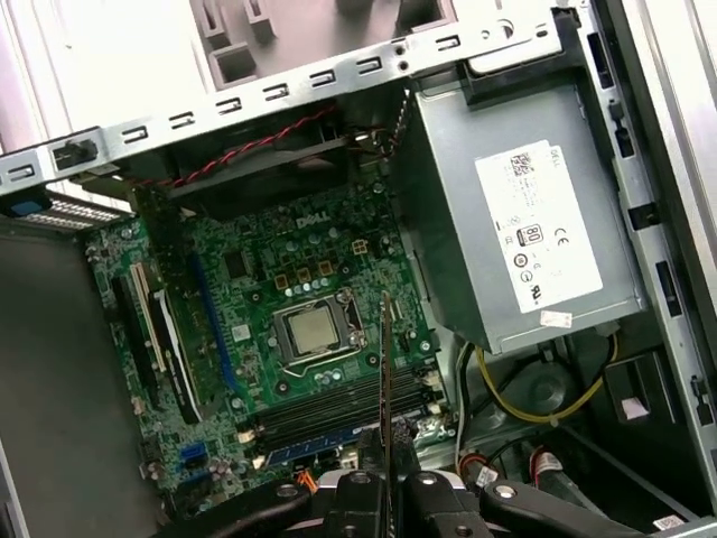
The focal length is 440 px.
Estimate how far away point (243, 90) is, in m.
0.198
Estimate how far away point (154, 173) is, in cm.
21.9
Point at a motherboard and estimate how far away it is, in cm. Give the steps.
Position in the image: (244, 318)
Edge pixels: (121, 363), (415, 290)
Size in pixels = sqrt((415 - 121)**2 + (363 - 290)**2) = 303 px
Physical size ~ 24.3 cm
Depth = focal length * physical size / size in pixels = 440 * 24.3 / 303 = 35.3 cm
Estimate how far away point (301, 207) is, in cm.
35.6
